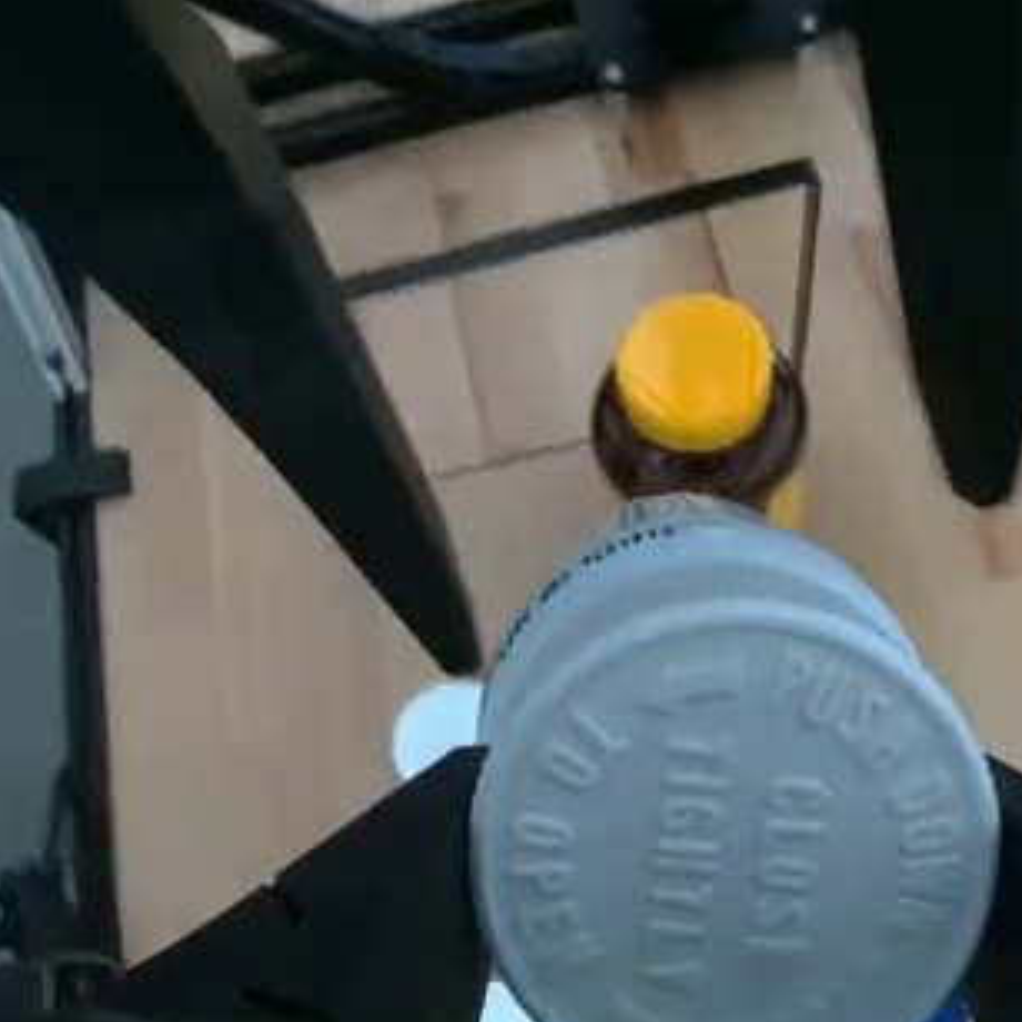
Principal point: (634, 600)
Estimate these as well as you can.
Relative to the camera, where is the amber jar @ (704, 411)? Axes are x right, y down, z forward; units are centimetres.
(2.3, -5.6, 32.3)
